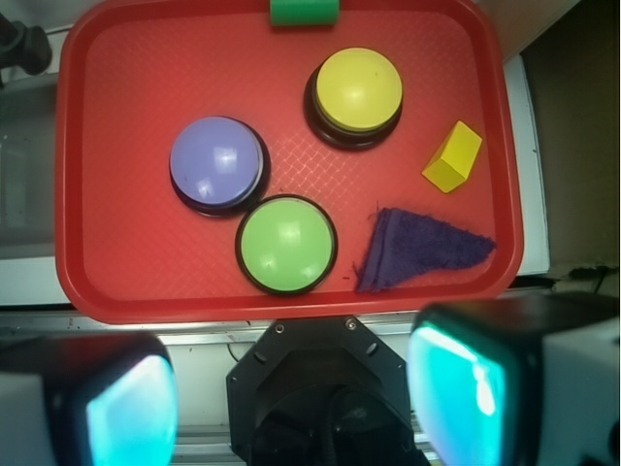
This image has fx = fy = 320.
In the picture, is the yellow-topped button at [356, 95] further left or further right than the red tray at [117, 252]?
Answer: right
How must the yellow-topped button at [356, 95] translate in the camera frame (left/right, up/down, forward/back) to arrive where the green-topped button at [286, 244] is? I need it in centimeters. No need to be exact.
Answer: 6 cm left; 12 cm down; 1 cm back
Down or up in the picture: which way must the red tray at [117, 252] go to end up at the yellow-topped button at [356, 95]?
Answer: up
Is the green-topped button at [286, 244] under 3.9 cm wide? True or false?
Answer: false
